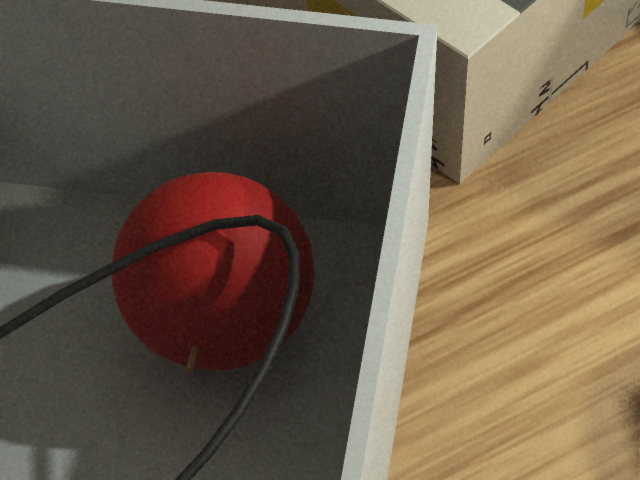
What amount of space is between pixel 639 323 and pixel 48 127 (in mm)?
251

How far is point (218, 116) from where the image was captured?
0.783m

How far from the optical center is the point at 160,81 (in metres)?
0.772

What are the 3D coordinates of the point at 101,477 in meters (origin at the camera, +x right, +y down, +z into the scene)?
(-0.083, 0.090, 0.752)

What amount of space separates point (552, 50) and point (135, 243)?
0.209m

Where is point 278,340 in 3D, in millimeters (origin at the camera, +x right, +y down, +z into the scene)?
(-14, 34, 674)

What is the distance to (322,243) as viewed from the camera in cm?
81.8

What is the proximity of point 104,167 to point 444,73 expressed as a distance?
14.6 centimetres

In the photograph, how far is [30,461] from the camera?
29.81 inches

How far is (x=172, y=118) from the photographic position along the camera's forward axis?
789mm

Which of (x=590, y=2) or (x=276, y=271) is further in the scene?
(x=590, y=2)

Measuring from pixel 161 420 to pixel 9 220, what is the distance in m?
0.120

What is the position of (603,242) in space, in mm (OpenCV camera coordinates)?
(117, 1, 820)

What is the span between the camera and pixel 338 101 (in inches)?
30.12

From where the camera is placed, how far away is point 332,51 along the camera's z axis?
29.25 inches

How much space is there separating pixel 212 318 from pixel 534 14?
0.188 meters

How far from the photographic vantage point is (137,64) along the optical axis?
0.766 meters

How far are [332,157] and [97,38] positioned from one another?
0.346 ft

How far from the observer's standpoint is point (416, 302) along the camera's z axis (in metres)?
0.803

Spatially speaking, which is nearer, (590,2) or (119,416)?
(119,416)
